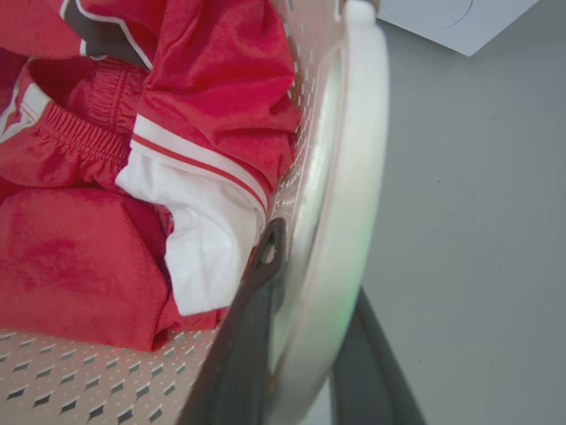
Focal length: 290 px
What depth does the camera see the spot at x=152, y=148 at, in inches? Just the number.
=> 6.5
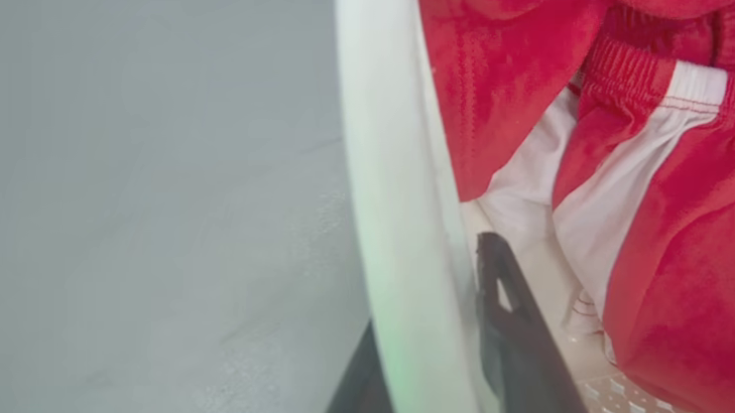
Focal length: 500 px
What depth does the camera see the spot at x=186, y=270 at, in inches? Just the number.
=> 9.8
